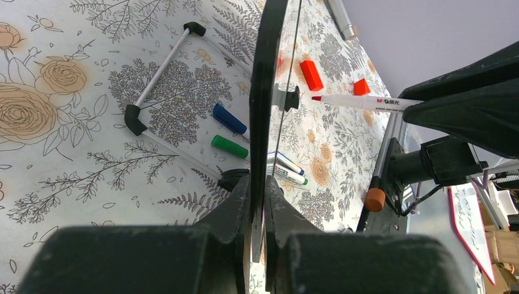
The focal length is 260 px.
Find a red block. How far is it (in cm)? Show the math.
Location: (312, 78)
Edge pixels: (305, 60), (317, 90)
Apparent span = sqrt((317 - 305)^2 + (90 - 60)^2) = 32 px
True span: about 5.3 cm
Distance = focal length * true span / apparent span = 260 * 5.3 / 32 = 43.1 cm
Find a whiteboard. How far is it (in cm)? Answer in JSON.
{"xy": [466, 214], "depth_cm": 87.7}
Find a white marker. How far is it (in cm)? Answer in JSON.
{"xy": [287, 162], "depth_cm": 32.0}
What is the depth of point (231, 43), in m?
0.334
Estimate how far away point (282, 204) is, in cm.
10.0
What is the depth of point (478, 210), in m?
1.025
